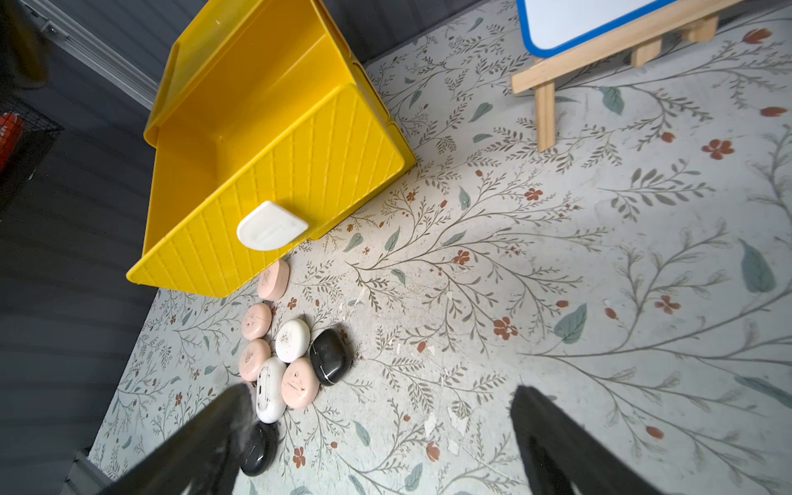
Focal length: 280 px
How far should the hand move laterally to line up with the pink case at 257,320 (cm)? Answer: left by 18.3
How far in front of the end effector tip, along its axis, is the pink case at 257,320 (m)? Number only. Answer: 0.244
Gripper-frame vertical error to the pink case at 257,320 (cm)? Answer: down by 18.3
